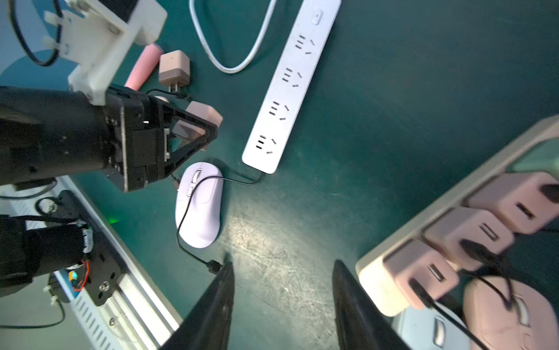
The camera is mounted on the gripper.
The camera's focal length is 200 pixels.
Suppose someone mistakenly exchanged the positions of the lilac mouse and the white power strip. Would the white power strip end up on the right or left of the lilac mouse from this camera's view? left
If the picture loses rows of pixels from its bottom, does the lilac mouse outlast the white power strip? no
If this picture were rotated 90 degrees counterclockwise, which of the lilac mouse or the white power strip would be further left? the white power strip
If the lilac mouse is nudged a bit to the left in the camera view, does the horizontal gap between it and the white power strip shrink? no
